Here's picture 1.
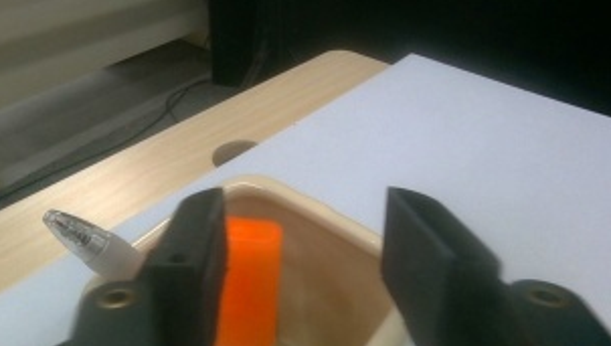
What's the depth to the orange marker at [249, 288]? 11.2 cm.
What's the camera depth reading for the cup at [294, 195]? 15.4 cm.
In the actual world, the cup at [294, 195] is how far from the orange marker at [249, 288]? 4.9 cm.
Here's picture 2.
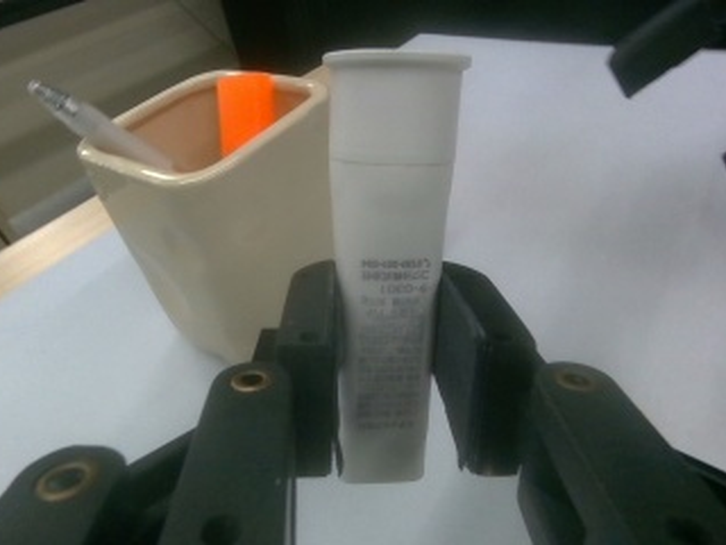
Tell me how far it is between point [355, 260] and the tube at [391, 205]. 1.2 cm.
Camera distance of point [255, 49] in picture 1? 150.8 cm.
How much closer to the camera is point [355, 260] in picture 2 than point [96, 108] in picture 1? 158.6 cm.
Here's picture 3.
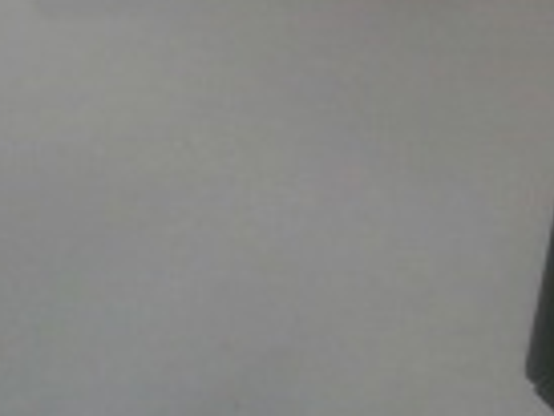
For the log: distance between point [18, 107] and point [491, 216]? 11.3 cm.
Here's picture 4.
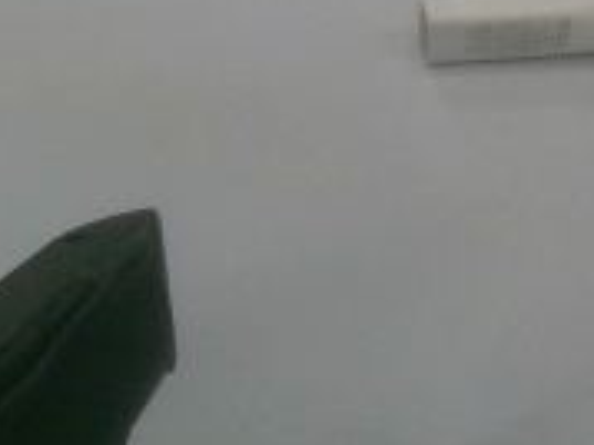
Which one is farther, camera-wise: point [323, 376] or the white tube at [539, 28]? The white tube at [539, 28].
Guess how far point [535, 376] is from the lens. 16.5 cm.
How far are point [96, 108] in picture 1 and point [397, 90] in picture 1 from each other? 154.4 cm.
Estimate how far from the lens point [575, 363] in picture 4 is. 16.6 cm.
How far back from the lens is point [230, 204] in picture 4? 21.4 cm.
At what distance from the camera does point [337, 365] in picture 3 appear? 17.9 cm.
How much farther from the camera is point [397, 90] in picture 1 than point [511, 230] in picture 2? 16.6 cm.
